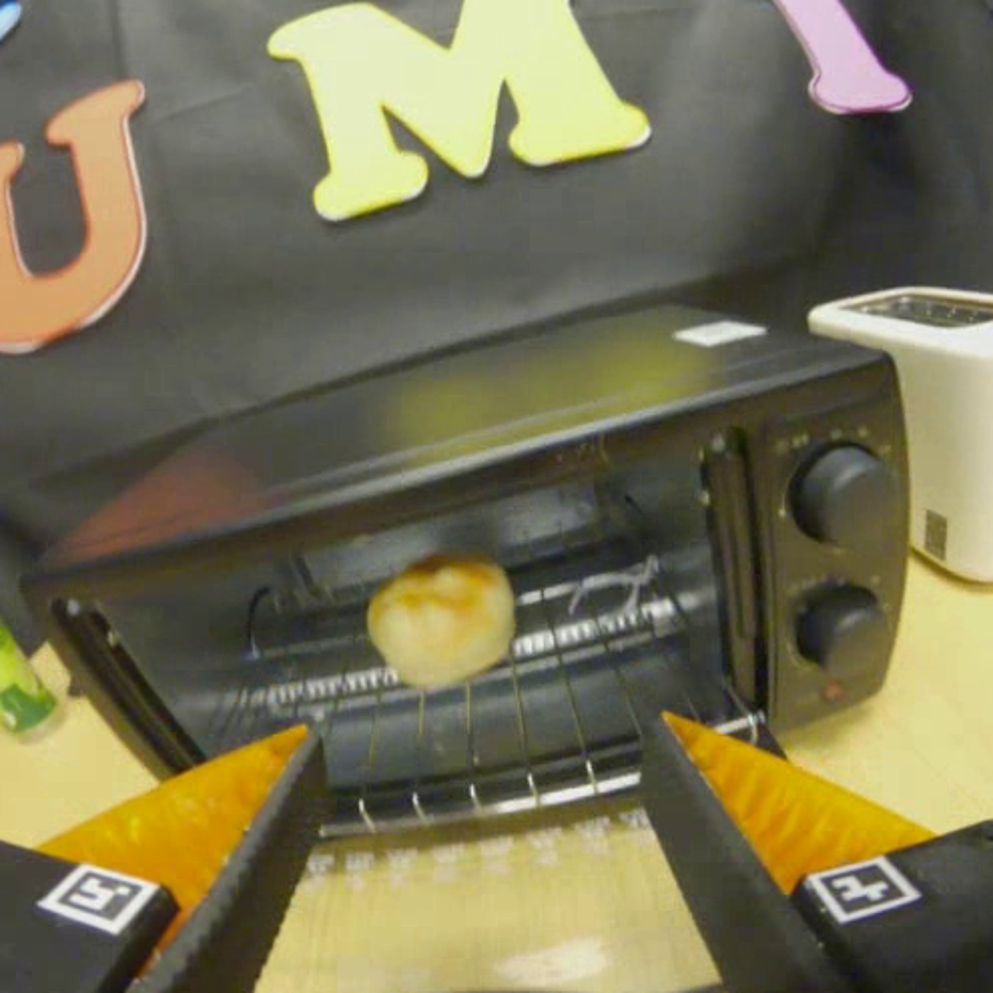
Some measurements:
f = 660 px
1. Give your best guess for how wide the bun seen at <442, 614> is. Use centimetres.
roughly 6.2 cm
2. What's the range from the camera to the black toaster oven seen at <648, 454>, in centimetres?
roughly 19.1 cm
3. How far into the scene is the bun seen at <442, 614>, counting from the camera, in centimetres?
roughly 25.9 cm
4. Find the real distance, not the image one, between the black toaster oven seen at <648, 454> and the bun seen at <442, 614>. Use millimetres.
roughly 118 mm
